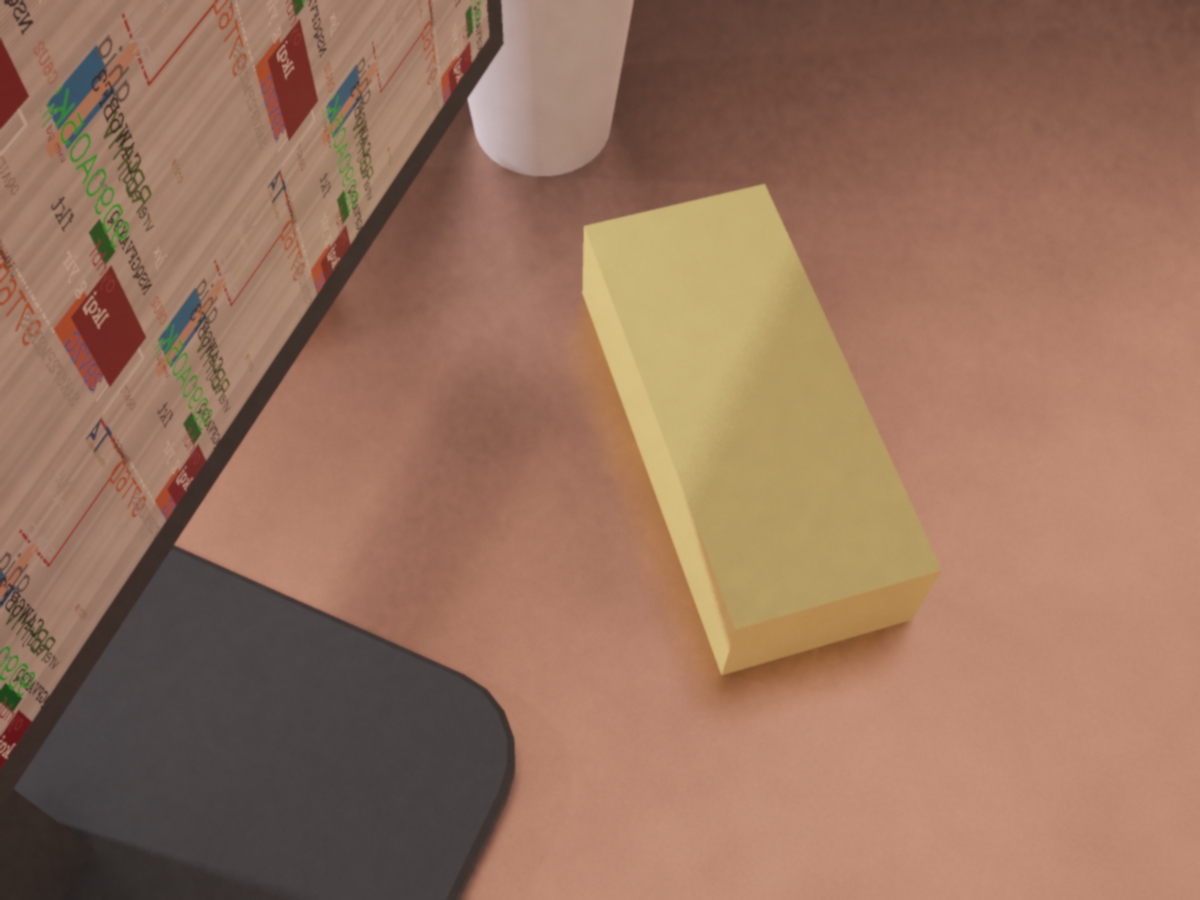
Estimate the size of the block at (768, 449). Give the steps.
Actual span ≈ 14.1 cm
Edges: (679, 204), (838, 640)
Span in the image = √((838 − 679)² + (640 − 204)²) = 464 px
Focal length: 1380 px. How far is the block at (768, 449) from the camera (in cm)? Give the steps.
Distance = focal length × actual span ÷ span in the image = 1380 × 14.1 ÷ 464 = 41.9 cm
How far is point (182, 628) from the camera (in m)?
0.387
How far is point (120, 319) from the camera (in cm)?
25.4
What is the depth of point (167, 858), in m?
0.357
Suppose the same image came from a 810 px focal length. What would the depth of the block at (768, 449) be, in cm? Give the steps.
Distance = focal length × actual span ÷ span in the image = 810 × 14.1 ÷ 464 = 24.6 cm
